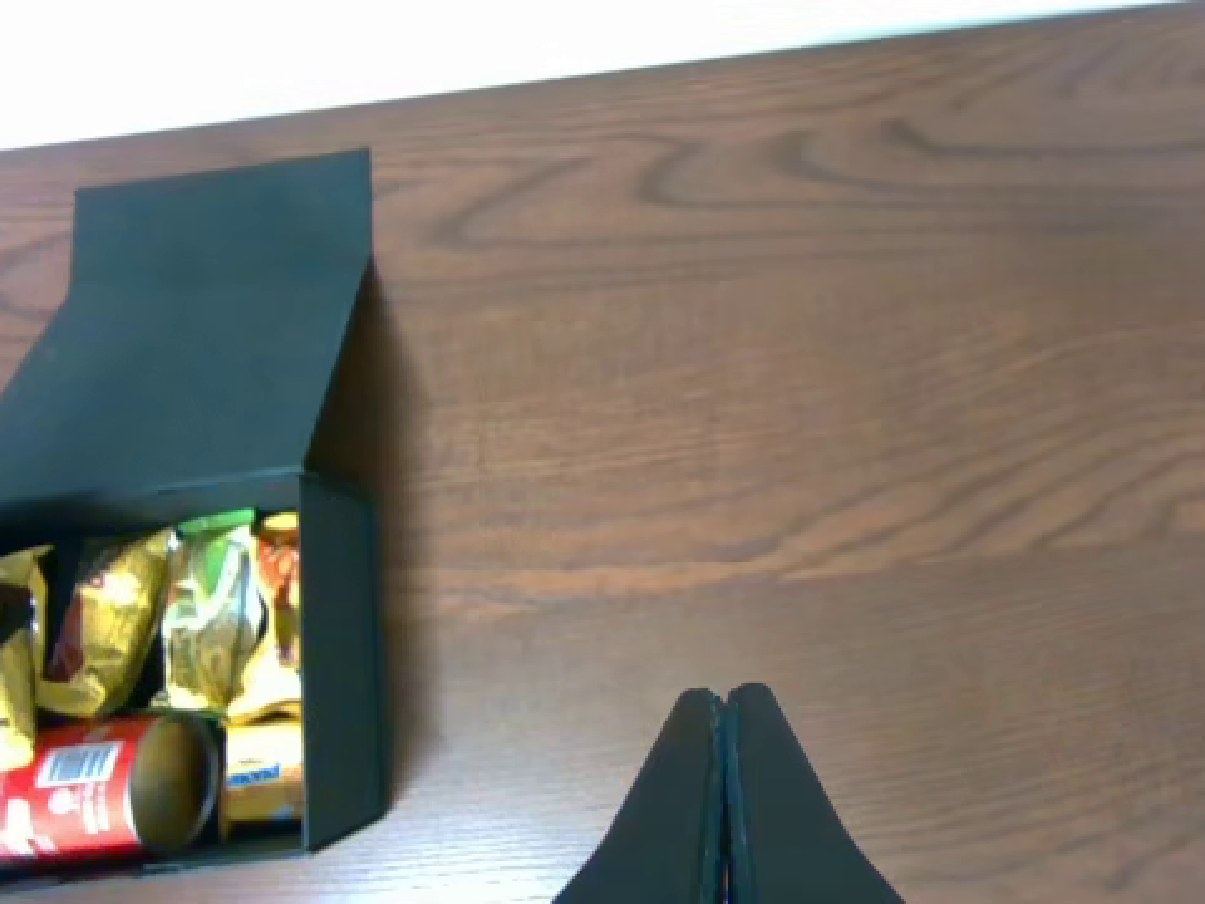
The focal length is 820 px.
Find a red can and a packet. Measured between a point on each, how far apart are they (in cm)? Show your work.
Red can: pixel (114, 792), depth ≈ 38.5 cm
Packet: pixel (109, 624), depth ≈ 43.9 cm
Gap across the image ≈ 8.1 cm
Depth gap = 43.9 - 38.5 = 5.4 cm
Straight-line distance = sqrt(gap across the image^2 + depth gap^2) = sqrt(8.1^2 + 5.4^2) = 9.7 cm
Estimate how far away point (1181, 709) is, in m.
0.440
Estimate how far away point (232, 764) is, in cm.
42.7
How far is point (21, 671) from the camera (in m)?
0.406
